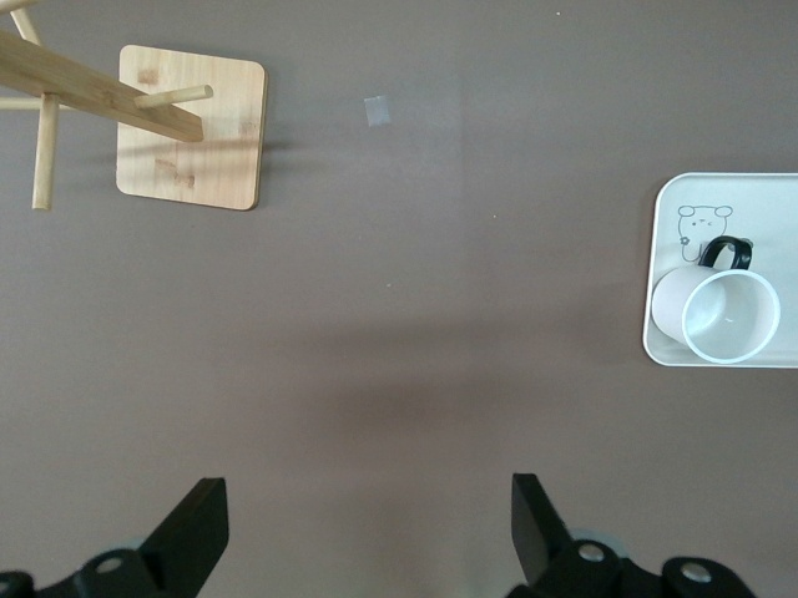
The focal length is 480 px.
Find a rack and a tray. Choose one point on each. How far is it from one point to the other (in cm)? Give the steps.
Rack: at (188, 125), depth ~ 50.9 cm
Tray: at (748, 206), depth ~ 53.4 cm
Gap in the image plane ~ 61.8 cm
Depth gap = 53.4 - 50.9 = 2.5 cm
Total distance = sqrt(gap in the image plane**2 + depth gap**2) = sqrt(61.8**2 + 2.5**2) = 61.9 cm
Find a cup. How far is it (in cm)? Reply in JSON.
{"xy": [717, 318], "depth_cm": 55.9}
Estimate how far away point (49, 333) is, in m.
0.594
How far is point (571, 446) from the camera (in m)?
0.592
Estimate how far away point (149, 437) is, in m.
0.613
